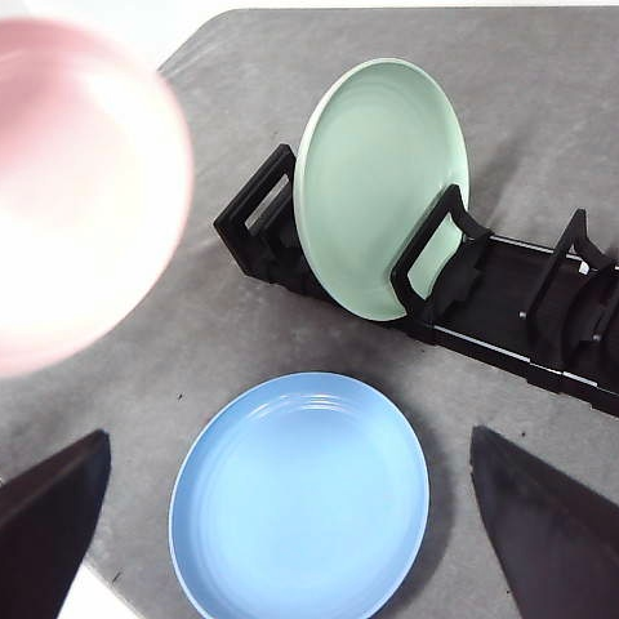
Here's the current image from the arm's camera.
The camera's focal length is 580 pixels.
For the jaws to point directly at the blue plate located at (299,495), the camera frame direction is down.
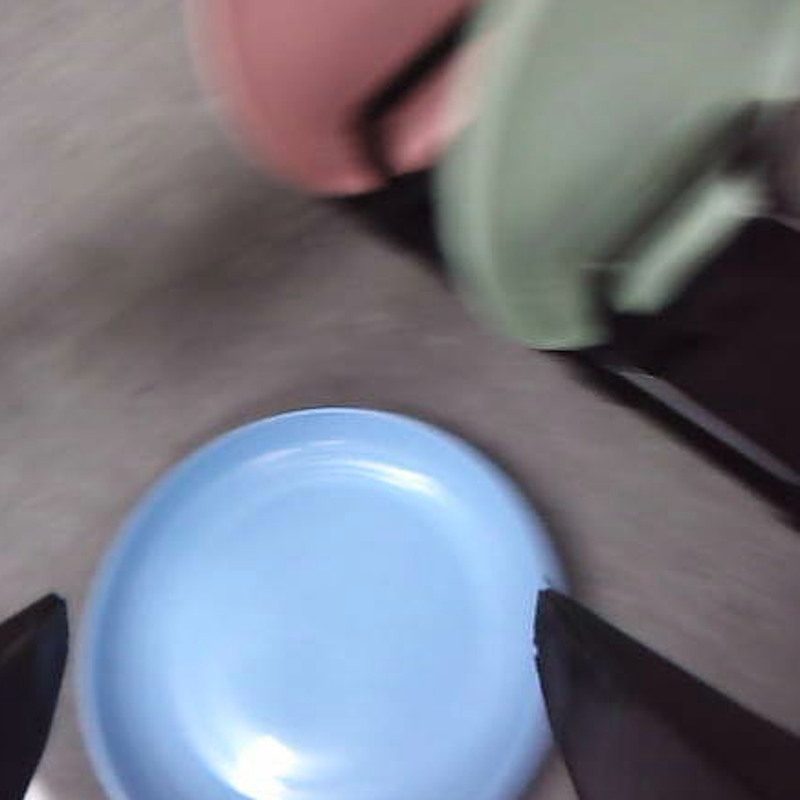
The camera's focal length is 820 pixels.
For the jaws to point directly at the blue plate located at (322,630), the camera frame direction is down.
